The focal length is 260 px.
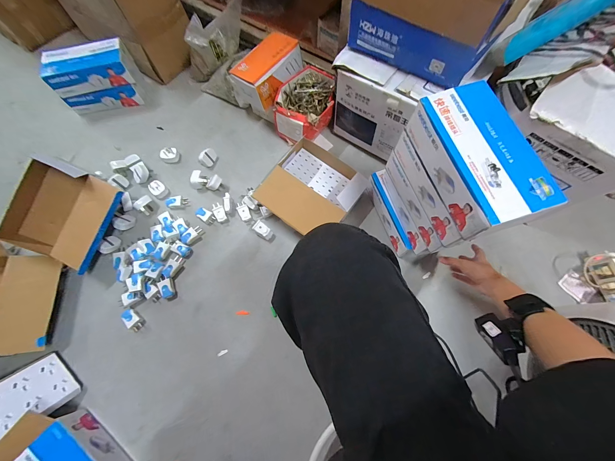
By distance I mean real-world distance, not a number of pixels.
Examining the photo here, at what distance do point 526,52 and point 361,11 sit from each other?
324mm

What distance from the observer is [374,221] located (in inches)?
28.17

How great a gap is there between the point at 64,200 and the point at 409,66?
2.924 ft

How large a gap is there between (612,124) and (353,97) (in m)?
0.484

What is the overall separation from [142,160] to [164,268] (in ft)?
1.088

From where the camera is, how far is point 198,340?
2.027ft

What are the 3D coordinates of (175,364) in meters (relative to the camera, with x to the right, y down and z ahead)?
(-0.306, 0.311, 0.605)

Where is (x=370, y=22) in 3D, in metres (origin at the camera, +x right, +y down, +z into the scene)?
(0.126, -0.420, 0.526)

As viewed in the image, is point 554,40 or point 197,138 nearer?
point 554,40

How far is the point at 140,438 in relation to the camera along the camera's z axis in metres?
0.542

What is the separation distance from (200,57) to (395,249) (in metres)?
0.811

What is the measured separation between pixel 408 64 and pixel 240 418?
32.85 inches

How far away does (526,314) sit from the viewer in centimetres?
35.4

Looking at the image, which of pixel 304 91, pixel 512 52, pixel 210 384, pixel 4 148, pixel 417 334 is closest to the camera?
pixel 417 334

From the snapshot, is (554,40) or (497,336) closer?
(497,336)

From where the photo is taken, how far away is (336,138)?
0.821 meters

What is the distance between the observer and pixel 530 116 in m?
0.484

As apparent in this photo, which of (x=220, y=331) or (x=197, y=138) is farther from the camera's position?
(x=197, y=138)

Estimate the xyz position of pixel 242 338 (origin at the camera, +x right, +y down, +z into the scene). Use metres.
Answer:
(-0.154, 0.254, 0.615)

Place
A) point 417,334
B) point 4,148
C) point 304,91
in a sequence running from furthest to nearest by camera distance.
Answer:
point 4,148 → point 304,91 → point 417,334

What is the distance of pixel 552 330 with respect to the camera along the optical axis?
1.042 ft

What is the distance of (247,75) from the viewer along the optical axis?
67.2 cm

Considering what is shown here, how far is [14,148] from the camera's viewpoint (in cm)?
79.1
